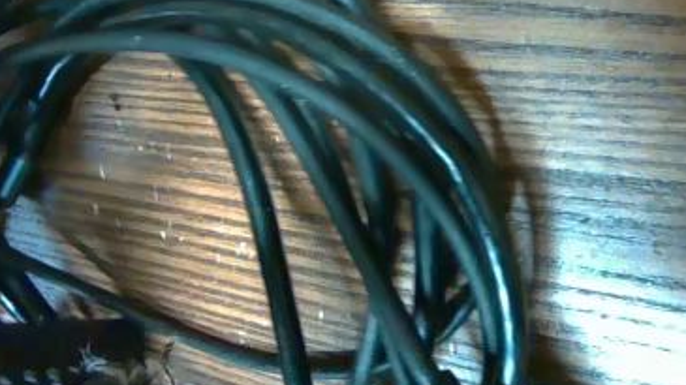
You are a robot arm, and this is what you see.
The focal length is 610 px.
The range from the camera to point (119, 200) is 5.8 inches.
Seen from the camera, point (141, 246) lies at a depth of 5.8 inches.
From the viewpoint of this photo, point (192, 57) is 4.2 inches away.
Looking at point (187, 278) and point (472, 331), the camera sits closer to point (472, 331).
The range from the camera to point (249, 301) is 5.4 inches.
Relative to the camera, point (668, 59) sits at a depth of 3.0 inches.
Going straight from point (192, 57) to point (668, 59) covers 3.0 inches.
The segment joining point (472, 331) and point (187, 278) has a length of 2.7 inches.
